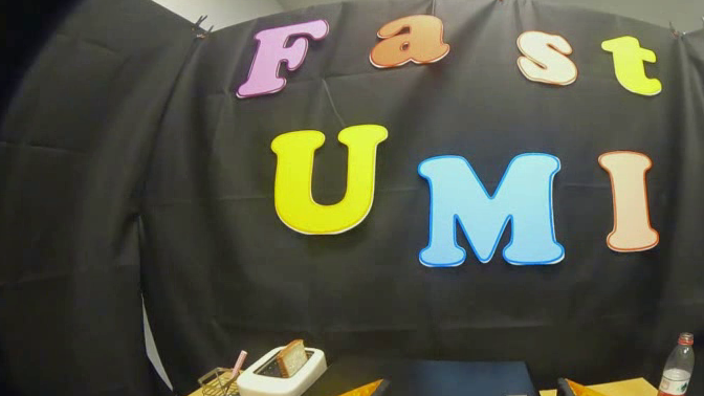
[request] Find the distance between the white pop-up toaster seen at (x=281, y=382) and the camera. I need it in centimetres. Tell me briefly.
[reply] Close to 45.9 cm.
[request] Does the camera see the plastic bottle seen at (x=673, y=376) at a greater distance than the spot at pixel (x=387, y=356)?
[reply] Nope
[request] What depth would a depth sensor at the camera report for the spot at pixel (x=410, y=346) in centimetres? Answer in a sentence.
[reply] The camera is 71.4 cm from the spot at pixel (x=410, y=346).
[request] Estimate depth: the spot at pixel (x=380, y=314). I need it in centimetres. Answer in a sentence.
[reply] It's 74.5 cm away.
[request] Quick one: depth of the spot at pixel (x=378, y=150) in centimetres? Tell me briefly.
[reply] Roughly 82.6 cm from the viewpoint.
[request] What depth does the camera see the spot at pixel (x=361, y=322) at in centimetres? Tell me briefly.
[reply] Approximately 75.1 cm.
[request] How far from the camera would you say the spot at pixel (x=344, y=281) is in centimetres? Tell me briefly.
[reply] Around 78.0 cm.
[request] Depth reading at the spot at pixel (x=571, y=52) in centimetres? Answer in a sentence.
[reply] Its depth is about 75.3 cm.
